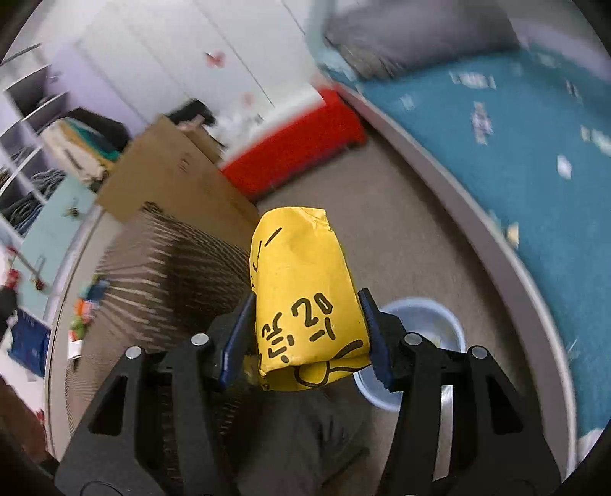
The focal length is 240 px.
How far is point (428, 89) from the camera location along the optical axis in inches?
24.19

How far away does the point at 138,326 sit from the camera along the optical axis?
150 mm

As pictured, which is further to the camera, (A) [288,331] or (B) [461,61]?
(B) [461,61]

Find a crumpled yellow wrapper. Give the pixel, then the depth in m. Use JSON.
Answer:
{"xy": [302, 290], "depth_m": 0.097}

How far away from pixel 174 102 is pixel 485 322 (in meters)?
1.934

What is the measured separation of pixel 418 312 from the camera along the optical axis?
502 mm

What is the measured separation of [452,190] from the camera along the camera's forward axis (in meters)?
0.446

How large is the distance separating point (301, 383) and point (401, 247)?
852 mm

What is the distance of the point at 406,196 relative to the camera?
97.0 cm

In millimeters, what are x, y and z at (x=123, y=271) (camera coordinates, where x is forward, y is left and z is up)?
(251, 255, -51)

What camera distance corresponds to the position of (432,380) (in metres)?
0.054

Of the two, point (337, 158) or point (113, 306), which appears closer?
point (113, 306)

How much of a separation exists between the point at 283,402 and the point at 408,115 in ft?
2.472

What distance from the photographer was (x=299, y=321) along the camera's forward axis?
8.8 centimetres

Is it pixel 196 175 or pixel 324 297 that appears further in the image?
pixel 196 175

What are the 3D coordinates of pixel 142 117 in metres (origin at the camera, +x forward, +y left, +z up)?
(1.168, 1.120, 0.802)

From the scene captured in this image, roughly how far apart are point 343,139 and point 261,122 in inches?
19.62

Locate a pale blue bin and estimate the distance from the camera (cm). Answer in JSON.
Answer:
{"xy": [424, 317], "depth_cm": 51.2}

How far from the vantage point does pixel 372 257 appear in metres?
0.907
